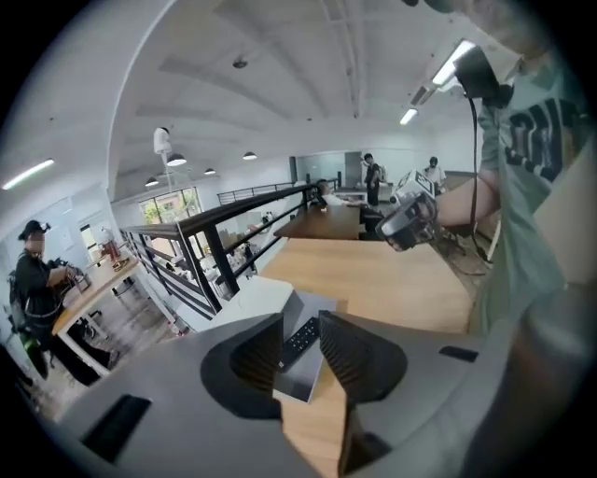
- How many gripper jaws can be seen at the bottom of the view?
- Two
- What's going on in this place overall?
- A gripper is positioned over a table, with a dark remote-like object on a grey surface between its jaws. Several people are standing or working around a bright, white-walled room with wooden tables and a black railing. One person in a light green shirt is close by on the right, holding a device.
- Estimate the camera's range to pixel (392, 251). Use millimetres. Answer in a sentence.
- The distance from the camera to pixel (392, 251) is 605 mm.
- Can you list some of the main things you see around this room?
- Wooden tables, black railing, remote control, ceiling lights, people, gripper
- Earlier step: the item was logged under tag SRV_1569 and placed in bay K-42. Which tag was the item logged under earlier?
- SRV_1569
